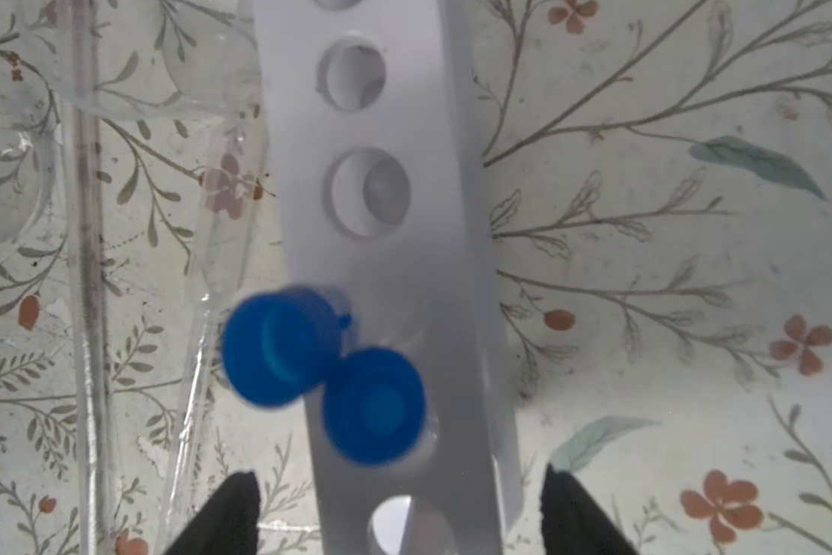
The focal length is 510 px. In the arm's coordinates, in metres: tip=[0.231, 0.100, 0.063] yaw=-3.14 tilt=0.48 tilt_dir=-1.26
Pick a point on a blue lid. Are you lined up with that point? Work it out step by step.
Blue lid: pixel (373, 407)
Spot straight below the gripper: (401, 475)
Error right in the image ≈ 0.002 m
Error up in the image ≈ 0.028 m
Image right, in the arm's axes = (cos(yaw), sin(yaw)) = (cos(-3.14), sin(-3.14)) = (-1.000, -0.002)
Image up, in the arm's axes = (-sin(yaw), cos(yaw)) = (0.002, -1.000)
Move = error right · image right + error up · image up = 0.002 · (-1.000, -0.002) + 0.028 · (0.002, -1.000) = (-0.002, -0.028) m
Target = tip + move = (0.231, 0.100) + (-0.002, -0.028) = (0.229, 0.072) m
Length of the move = √((-0.002)² + (-0.028)²) = 0.028 m
Lined up (within 0.02 m)? 0.028 ≥ 0.02, so no
